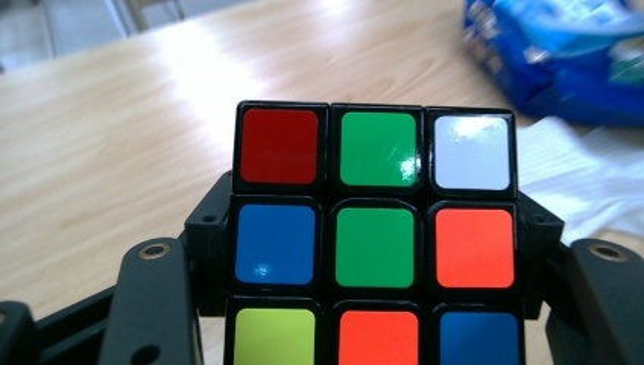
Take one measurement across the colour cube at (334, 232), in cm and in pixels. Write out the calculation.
True size: about 6.2 cm
Edges: (228, 232), (515, 232)
Size in pixels = 515 - 228 = 287 px
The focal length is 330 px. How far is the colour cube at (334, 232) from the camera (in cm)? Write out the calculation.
Distance from the camera = focal length * true size / size in pixels = 330 * 6.2 / 287 = 7.1 cm
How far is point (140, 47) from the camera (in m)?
0.345
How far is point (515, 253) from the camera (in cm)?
7.0
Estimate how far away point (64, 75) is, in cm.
31.5
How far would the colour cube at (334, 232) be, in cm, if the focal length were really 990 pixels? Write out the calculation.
Distance from the camera = focal length * true size / size in pixels = 990 * 6.2 / 287 = 21.4 cm
